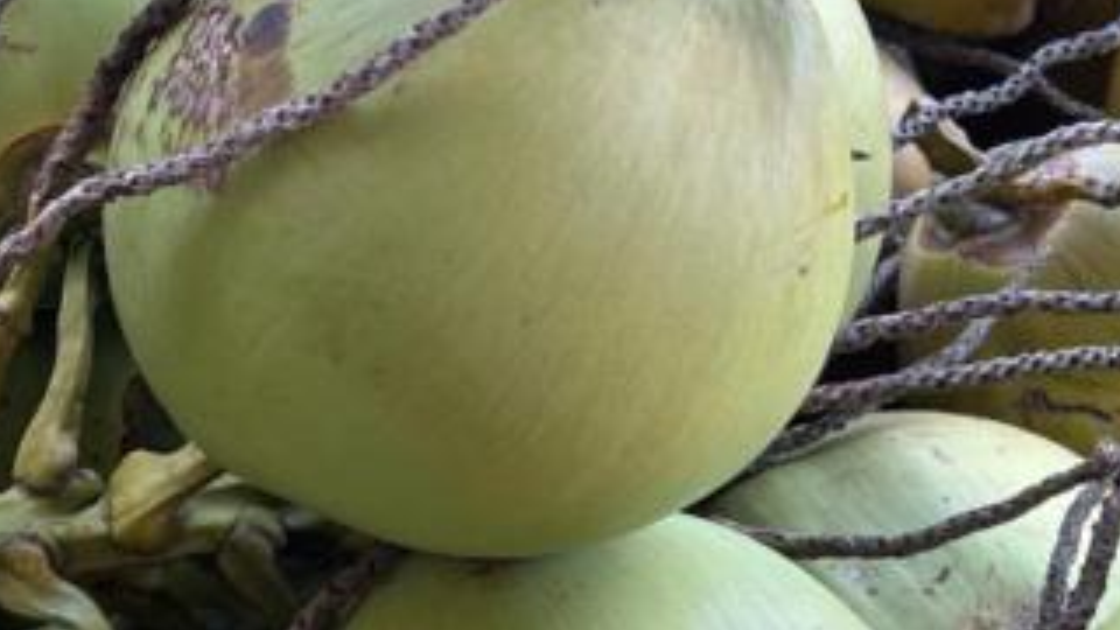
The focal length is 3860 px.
How far does the green coconut at column 498, row 201 lie from the point of view of this shot?
A) 50cm
B) 97cm
C) 26cm
B
Tell me the distance from the camera to the point at column 523, row 208.
A) 97cm
B) 573cm
C) 175cm
D) 317cm
A
Given 200cm, is the point at column 281, row 446 nearer the camera than that?
A) No
B) Yes
B
How far back from the lens is the point at column 50, row 505?
A) 203cm
B) 109cm
C) 378cm
B
Guess how far the point at column 715, row 351 is from the lens.
A) 26cm
B) 50cm
C) 99cm
C
